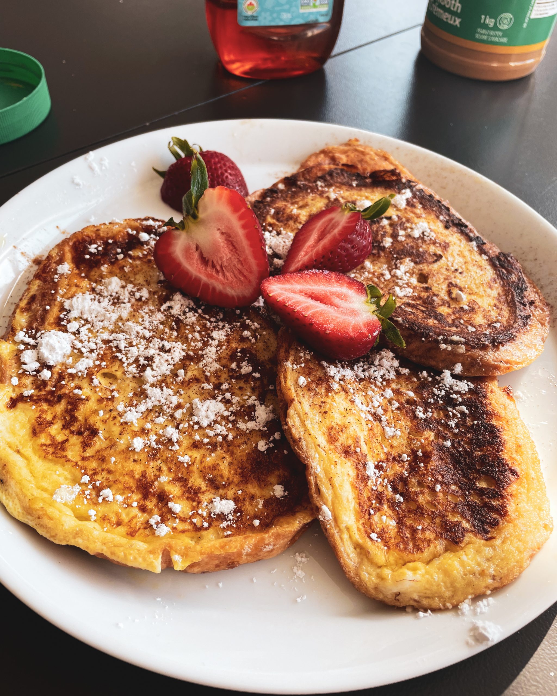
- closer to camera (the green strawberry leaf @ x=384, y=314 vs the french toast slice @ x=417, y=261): the green strawberry leaf
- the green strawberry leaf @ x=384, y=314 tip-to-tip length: 1in
